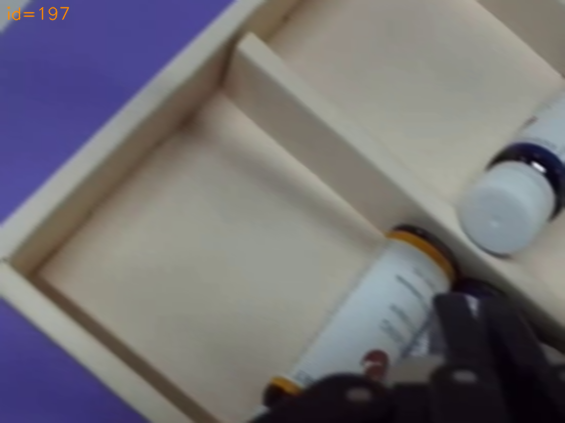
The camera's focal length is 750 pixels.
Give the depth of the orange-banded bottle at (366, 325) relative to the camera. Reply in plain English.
The orange-banded bottle at (366, 325) is at a depth of 19.3 centimetres.

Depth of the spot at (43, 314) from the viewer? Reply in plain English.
The estimated depth of the spot at (43, 314) from the camera is 17.5 centimetres.

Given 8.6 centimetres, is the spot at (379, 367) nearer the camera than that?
nope

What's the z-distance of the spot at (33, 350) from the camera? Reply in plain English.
The distance between the camera and the spot at (33, 350) comes out to 19.9 centimetres.

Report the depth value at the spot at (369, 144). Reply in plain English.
The range from the camera to the spot at (369, 144) is 20.8 centimetres.

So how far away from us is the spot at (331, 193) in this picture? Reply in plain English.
Measured from the camera, the spot at (331, 193) is 22.6 centimetres away.

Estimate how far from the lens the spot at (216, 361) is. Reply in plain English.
Along the camera's viewing axis, the spot at (216, 361) is 20.4 centimetres out.

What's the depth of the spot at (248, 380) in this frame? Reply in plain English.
Looking through the camera, the spot at (248, 380) is about 20.4 centimetres away.

